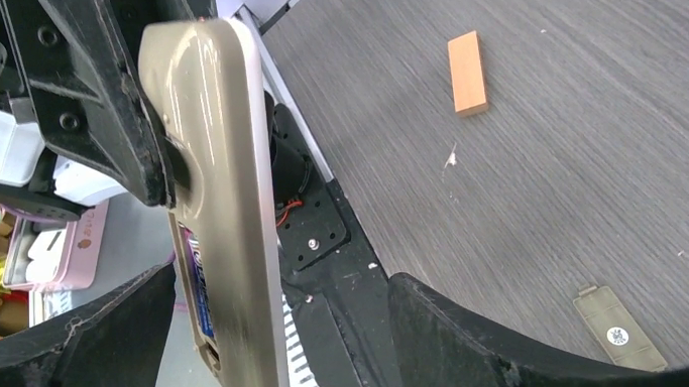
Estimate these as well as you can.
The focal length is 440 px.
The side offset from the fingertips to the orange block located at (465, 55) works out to 0.158 m right.
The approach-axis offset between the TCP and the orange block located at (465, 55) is 0.279 m.
